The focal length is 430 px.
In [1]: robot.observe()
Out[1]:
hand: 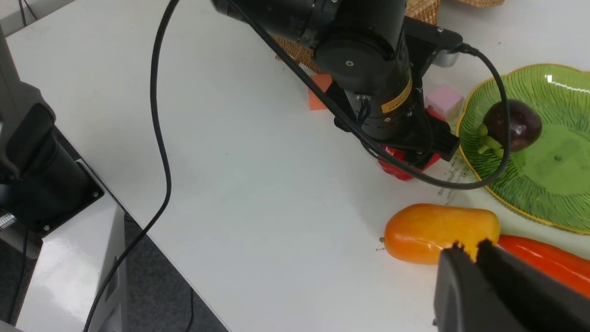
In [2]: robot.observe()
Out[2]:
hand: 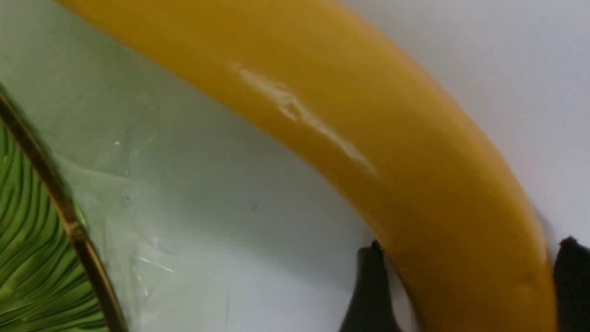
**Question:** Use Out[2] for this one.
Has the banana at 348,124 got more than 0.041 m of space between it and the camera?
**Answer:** yes

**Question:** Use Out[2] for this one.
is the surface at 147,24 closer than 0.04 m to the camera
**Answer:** no

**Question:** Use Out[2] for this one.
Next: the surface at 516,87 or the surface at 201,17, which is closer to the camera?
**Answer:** the surface at 201,17

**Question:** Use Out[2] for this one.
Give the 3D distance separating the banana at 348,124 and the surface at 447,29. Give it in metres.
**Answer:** approx. 0.050 m

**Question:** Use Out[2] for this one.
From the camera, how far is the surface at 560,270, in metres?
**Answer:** approx. 0.104 m

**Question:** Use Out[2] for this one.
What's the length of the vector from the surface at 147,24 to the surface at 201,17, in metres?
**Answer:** approx. 0.013 m

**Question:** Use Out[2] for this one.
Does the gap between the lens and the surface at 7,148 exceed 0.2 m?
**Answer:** no

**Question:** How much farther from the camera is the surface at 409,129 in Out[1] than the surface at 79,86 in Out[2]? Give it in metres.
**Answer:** 0.270 m

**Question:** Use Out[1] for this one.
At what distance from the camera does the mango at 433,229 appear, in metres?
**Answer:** approx. 0.430 m

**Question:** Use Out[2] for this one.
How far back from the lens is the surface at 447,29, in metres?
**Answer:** approx. 0.122 m

